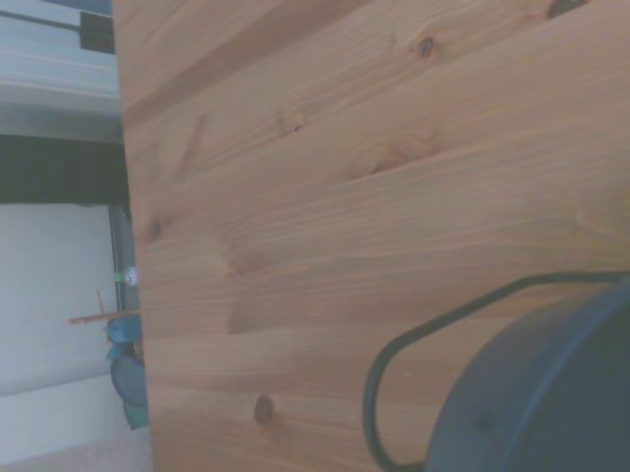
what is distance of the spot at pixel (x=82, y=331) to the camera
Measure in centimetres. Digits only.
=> 207.7
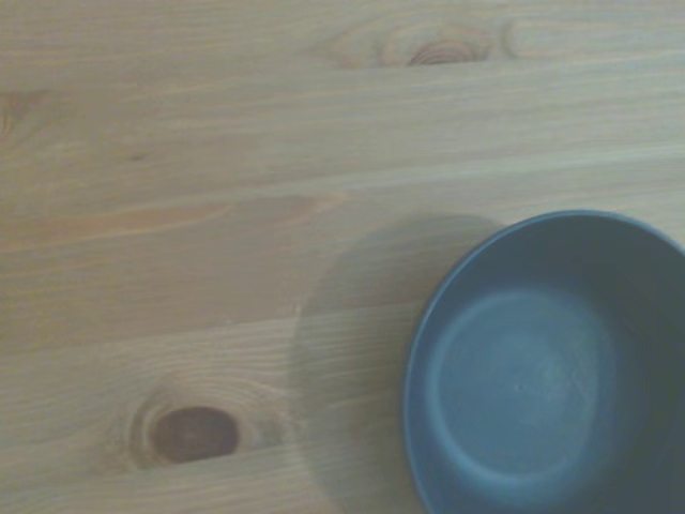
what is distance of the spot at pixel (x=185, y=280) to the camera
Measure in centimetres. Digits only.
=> 24.3
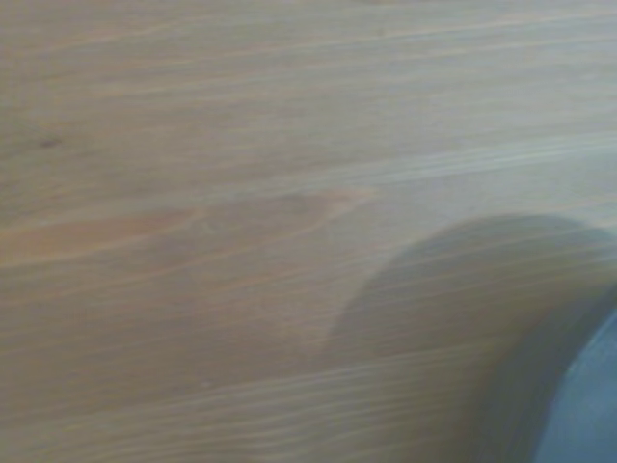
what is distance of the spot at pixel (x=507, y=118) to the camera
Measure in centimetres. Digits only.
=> 16.3
